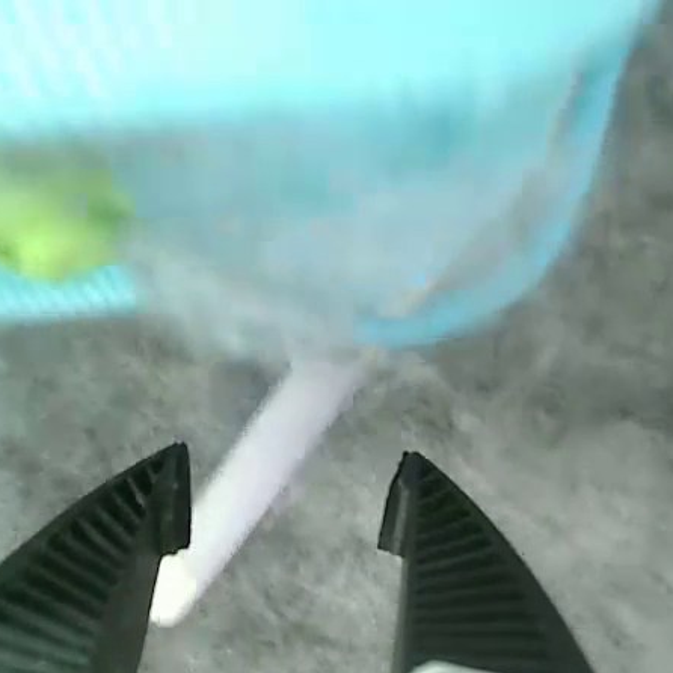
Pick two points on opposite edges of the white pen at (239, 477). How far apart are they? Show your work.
True span ≈ 1.4 cm
Edge pixels: (220, 464), (272, 501)
Apparent span = √((272 − 220)² + (501 − 464)²) = 64 px
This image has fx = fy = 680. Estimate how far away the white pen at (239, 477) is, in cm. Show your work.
Depth = focal length × true span ÷ apparent span = 680 × 1.4 ÷ 64 = 14.9 cm
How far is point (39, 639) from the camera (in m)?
0.083
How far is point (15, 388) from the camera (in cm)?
14.6
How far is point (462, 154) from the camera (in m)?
0.121
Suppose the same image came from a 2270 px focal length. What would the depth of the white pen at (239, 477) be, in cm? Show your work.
Depth = focal length × true span ÷ apparent span = 2270 × 1.4 ÷ 64 = 49.7 cm
